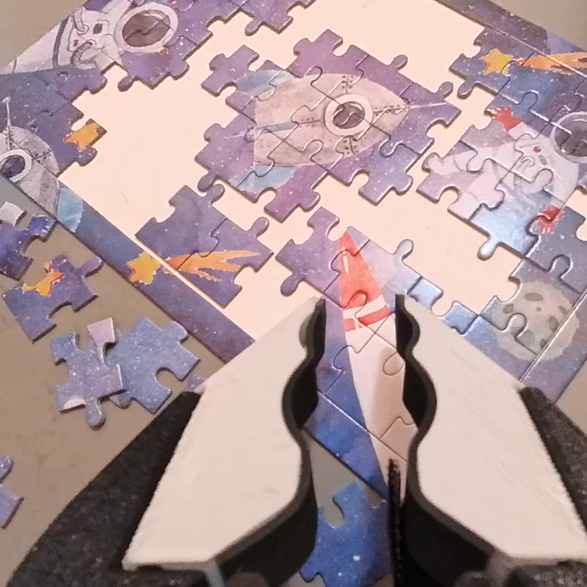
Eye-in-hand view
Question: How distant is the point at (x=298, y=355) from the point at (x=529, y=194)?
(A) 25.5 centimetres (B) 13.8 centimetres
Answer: (B)

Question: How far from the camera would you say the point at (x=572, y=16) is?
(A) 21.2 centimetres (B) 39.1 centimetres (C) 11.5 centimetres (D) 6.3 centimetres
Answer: (A)

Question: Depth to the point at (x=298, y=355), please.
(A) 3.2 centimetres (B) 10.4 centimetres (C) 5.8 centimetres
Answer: (B)

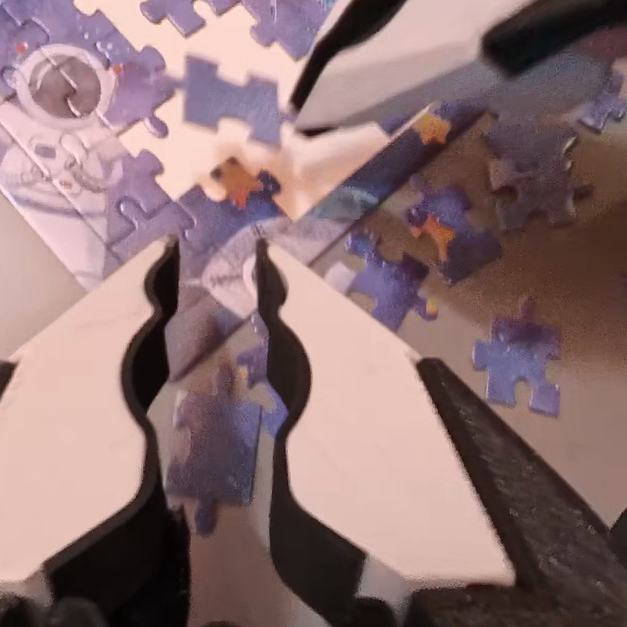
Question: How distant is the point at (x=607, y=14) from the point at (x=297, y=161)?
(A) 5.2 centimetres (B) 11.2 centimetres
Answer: (B)

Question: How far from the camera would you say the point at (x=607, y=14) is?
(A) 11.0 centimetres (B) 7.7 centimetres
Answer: (A)

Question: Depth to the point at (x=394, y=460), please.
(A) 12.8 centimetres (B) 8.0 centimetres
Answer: (B)

